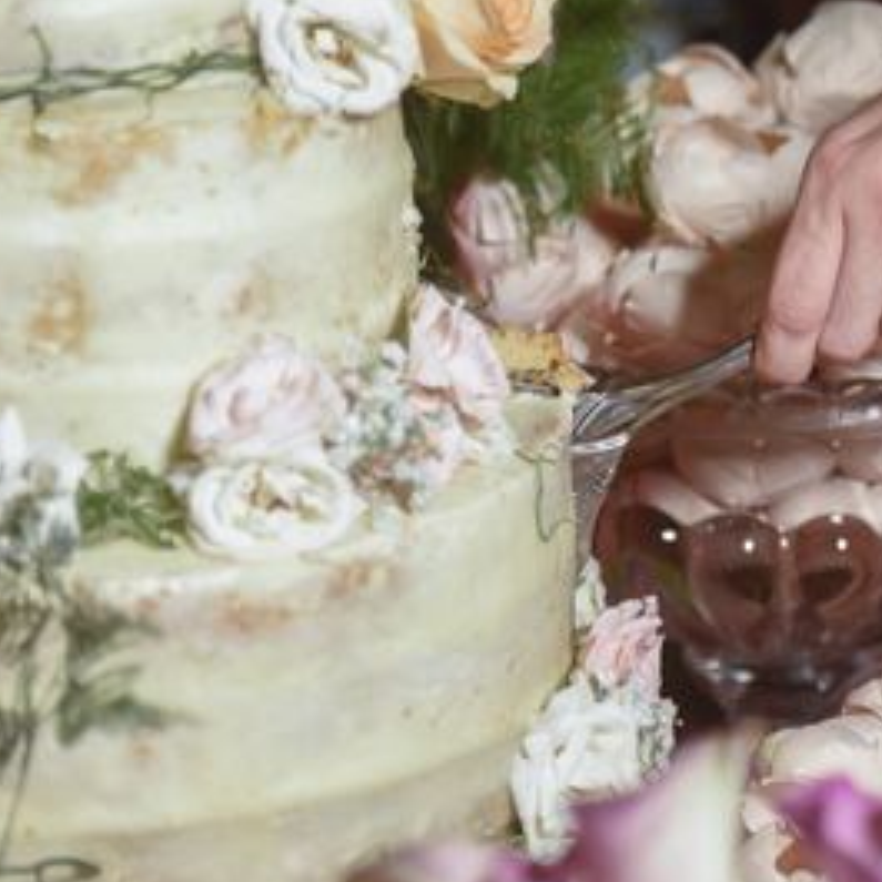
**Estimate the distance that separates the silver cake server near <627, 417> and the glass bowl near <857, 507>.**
0.6 feet.

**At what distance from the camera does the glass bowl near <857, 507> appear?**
5.9 feet.

